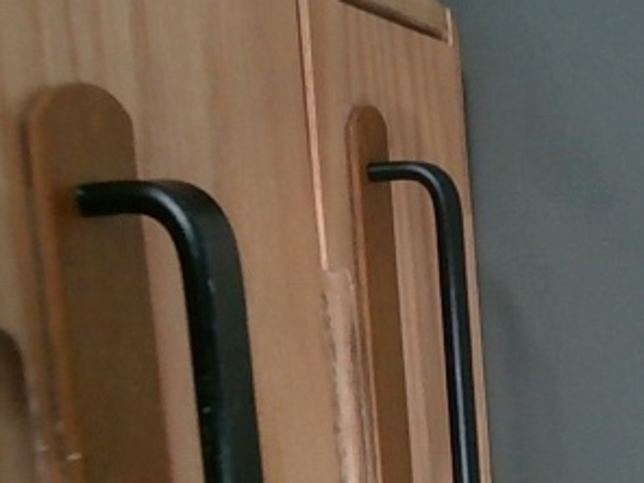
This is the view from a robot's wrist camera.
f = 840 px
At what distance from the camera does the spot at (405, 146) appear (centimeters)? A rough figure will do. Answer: roughly 34 cm
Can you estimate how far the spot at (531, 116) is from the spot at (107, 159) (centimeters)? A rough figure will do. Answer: roughly 27 cm
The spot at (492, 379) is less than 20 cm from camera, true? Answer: no
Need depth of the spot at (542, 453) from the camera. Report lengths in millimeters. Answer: roughly 424 mm
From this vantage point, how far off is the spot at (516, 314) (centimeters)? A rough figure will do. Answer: roughly 42 cm
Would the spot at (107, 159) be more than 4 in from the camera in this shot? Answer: yes
